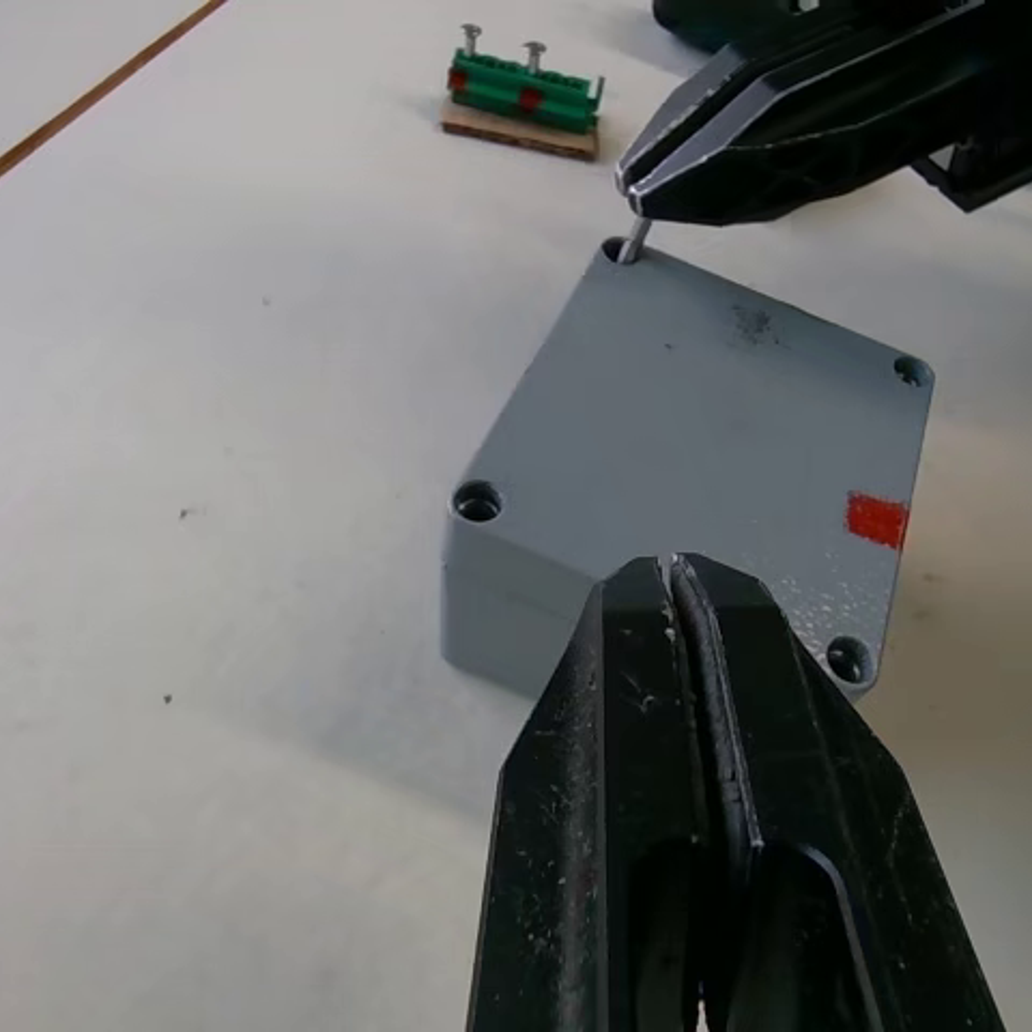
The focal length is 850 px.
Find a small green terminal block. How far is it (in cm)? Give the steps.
Location: (523, 99)
Edge pixels: (453, 62), (598, 101)
Apparent span = √((598 − 453)² + (101 − 62)²) = 150 px
True span ≈ 4.7 cm
Depth = focal length × true span ÷ apparent span = 850 × 4.7 ÷ 150 = 26.6 cm
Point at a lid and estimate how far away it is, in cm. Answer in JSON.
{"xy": [712, 418], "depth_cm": 15.2}
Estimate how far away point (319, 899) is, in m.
0.145
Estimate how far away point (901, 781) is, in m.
0.065
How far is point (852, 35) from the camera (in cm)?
14.4
